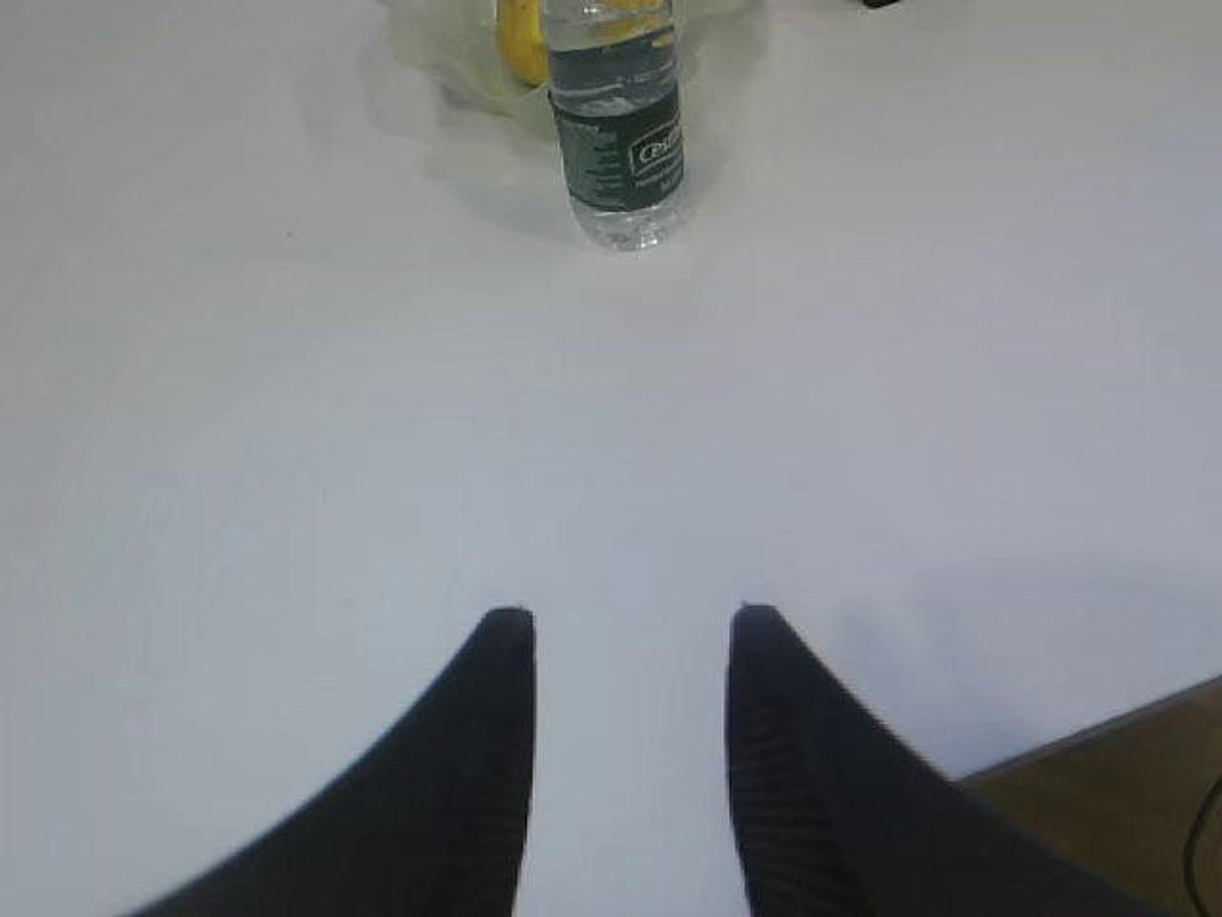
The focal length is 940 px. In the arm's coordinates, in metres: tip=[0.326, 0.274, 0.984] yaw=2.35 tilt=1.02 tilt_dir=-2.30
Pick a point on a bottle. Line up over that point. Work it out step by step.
Bottle: at (615, 134)
Going straight down, the gripper lands: below the picture
Offset right in the picture ≈ -0.018 m
Offset up in the picture ≈ 0.309 m
Picture right, in the arm's axes = (cos(yaw), sin(yaw)) = (cos(2.35), sin(2.35)) = (-0.703, 0.711)
Picture up, in the arm's axes = (-sin(yaw), cos(yaw)) = (-0.711, -0.703)
Move = offset right × picture right + offset up × picture up = -0.018 × (-0.703, 0.711) + 0.309 × (-0.711, -0.703) = (-0.207, -0.230) m
New position = tip + move = (0.326, 0.274) + (-0.207, -0.230) = (0.119, 0.044) m
Length of the move = √((-0.207)² + (-0.230)²) = 0.309 m
Already lined up (within 0.02 m)? 0.309 ≥ 0.02, so no
